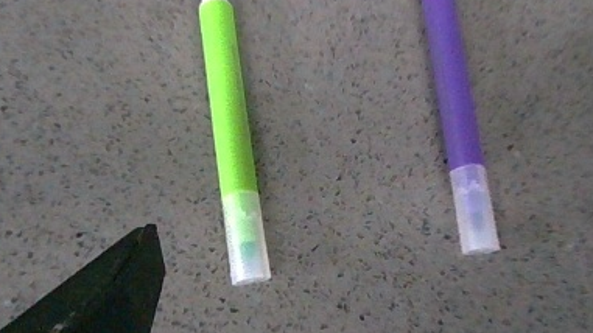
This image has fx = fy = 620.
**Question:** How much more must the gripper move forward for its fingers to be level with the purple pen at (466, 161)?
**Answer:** 16.2 cm

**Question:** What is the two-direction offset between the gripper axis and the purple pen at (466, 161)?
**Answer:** 4.5 cm right, 9.0 cm down

